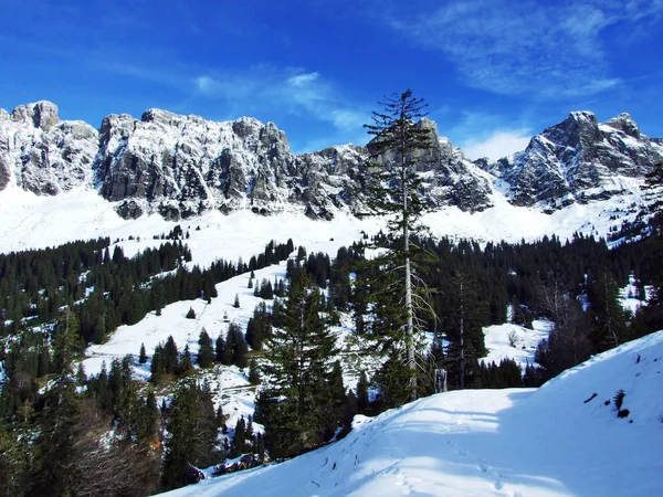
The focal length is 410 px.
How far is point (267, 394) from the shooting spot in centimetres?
2830

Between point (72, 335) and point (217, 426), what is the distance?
143 ft

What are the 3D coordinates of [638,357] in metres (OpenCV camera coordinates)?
(8.06, 2.86, 10.69)

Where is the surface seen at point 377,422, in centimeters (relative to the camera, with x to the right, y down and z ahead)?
(160, 606, 1415)

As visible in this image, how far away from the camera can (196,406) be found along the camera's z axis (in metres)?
41.0

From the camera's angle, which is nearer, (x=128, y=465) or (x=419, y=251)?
(x=419, y=251)

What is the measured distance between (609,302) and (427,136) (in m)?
42.8

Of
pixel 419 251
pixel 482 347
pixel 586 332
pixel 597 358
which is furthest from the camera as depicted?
pixel 482 347

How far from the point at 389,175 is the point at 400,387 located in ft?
31.0

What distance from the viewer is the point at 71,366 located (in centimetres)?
2570

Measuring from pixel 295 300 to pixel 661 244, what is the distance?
1126 inches

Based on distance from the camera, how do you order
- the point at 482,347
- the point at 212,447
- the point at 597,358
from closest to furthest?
the point at 597,358 < the point at 212,447 < the point at 482,347

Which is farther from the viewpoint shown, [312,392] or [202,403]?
[202,403]

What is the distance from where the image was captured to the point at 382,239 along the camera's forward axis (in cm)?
1906

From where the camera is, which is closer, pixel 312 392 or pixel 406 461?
pixel 406 461

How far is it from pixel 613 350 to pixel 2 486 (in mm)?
31319

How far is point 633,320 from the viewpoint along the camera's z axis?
170ft

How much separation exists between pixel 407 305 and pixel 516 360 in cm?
7202

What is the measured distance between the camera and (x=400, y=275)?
19672 millimetres

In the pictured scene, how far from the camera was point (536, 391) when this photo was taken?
12.6 m

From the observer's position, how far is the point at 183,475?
1264 inches

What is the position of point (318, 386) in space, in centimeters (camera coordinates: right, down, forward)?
(-88, 949, 2805)

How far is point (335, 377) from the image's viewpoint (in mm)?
30312
